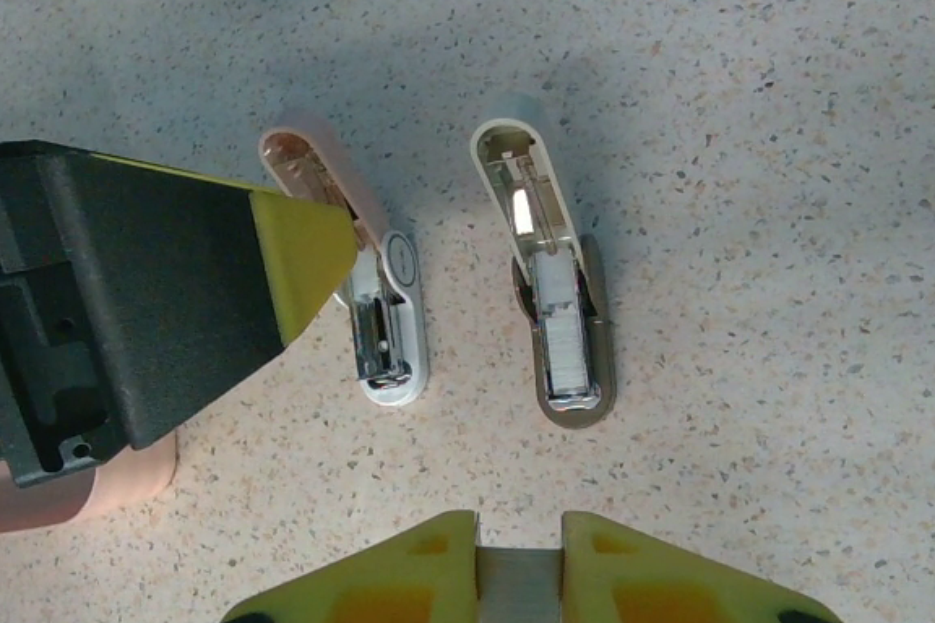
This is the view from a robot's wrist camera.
[request] Determine the lateral and vertical displacement of the end effector required to align it with the stapler at (305,158) in the tool frame. Answer in centimeters. Format: JSON Use signs: + is right and down.
[reply] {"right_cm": -7.3, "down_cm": -2.3}
[request] The stapler at (305,158) — depth? Answer in centimeters. Format: JSON
[reply] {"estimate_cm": 21.8}
